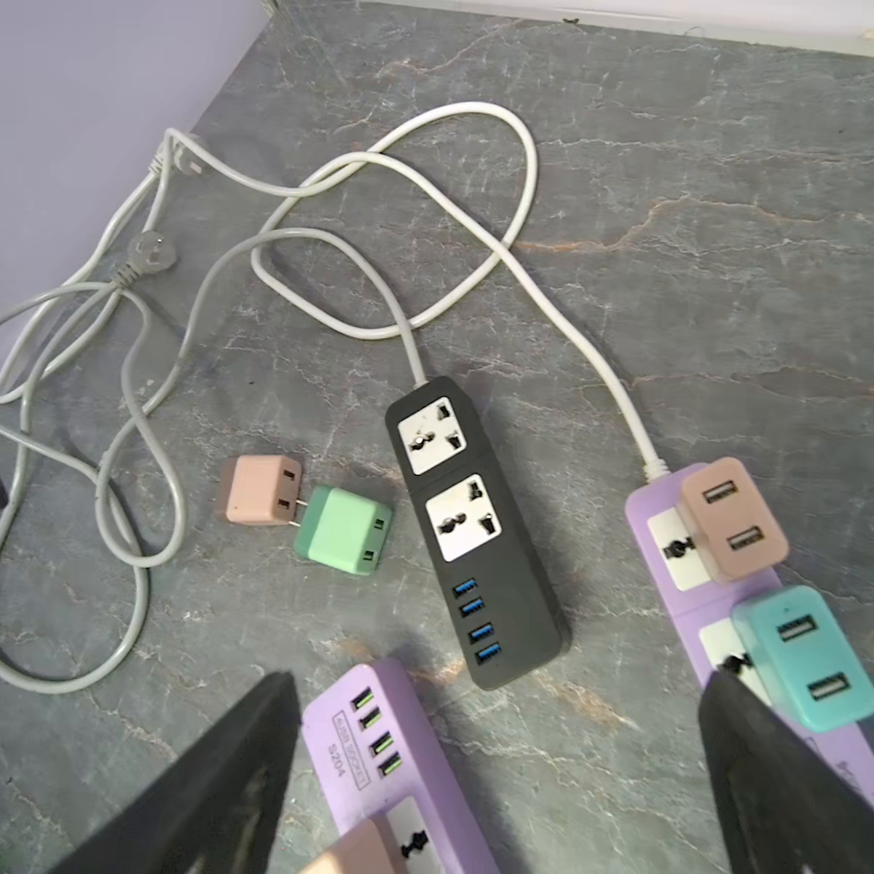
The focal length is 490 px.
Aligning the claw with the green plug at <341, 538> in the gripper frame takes 8.7 cm left and 9.9 cm down.
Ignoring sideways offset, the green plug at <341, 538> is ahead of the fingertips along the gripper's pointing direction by 16.7 cm.
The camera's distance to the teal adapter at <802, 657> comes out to 16.8 cm.
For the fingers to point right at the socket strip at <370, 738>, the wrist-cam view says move down.
